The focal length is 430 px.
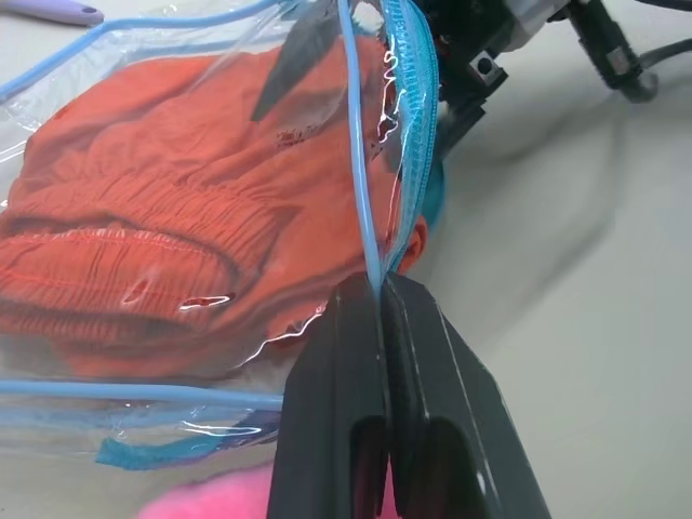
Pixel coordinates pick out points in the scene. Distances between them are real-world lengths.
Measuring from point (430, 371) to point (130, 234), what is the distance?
4.58 inches

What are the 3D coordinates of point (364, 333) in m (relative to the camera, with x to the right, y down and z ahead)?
(0.003, 0.012, 0.071)

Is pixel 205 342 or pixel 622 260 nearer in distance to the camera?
pixel 205 342

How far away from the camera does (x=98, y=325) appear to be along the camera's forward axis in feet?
0.431

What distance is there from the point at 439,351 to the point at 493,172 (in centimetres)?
16.0

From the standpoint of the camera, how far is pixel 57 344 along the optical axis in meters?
0.137

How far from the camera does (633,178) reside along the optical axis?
0.198m

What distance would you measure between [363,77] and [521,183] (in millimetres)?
108

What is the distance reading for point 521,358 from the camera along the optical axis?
151mm

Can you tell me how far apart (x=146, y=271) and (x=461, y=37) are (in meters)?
0.149

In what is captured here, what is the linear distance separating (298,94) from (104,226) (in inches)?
3.27

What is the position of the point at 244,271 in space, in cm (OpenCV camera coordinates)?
(-3.0, 0.3, 12.8)

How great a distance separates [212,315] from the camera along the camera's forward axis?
124 millimetres

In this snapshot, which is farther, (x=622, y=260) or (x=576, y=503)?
(x=622, y=260)

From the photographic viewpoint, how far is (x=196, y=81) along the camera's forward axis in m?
0.185

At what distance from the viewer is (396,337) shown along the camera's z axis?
72 mm

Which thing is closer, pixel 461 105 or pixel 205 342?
pixel 205 342

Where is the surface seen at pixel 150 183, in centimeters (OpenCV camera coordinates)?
(-7.1, -2.9, 15.5)

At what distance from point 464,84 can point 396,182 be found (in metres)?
0.099

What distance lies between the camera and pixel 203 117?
17.3 centimetres

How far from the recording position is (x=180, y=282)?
0.128 m
